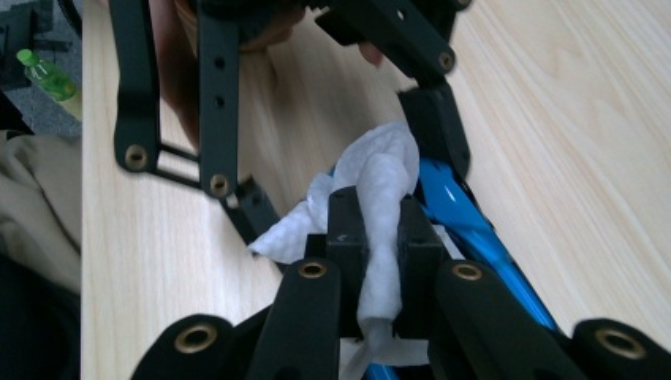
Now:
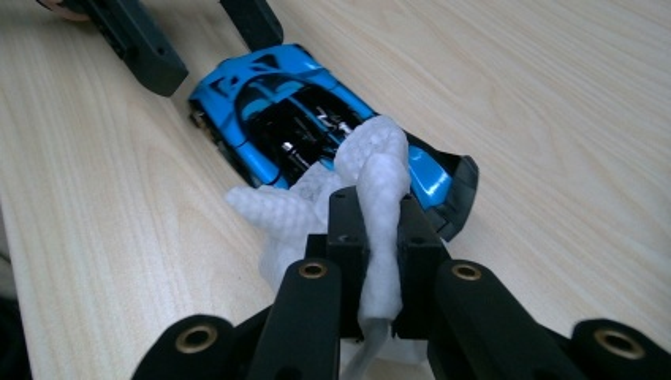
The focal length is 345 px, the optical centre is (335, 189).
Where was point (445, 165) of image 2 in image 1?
moved
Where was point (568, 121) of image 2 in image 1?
out of view
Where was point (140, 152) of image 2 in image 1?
[246, 265]
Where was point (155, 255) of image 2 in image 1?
out of view
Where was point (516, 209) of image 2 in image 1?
out of view
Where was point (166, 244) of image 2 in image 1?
out of view
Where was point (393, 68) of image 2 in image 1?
[598, 218]
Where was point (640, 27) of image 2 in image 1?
out of view
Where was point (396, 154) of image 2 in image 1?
moved
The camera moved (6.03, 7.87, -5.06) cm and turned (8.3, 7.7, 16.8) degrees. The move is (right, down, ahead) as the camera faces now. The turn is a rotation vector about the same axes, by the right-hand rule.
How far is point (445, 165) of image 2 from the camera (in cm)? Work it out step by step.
Same point in image 1: it moved, so can't triangulate
Depth by eye ≈ 11.5 cm
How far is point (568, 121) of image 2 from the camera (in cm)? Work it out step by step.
Same point in image 1: out of view, so can't triangulate
Depth by eye ≈ 19.0 cm
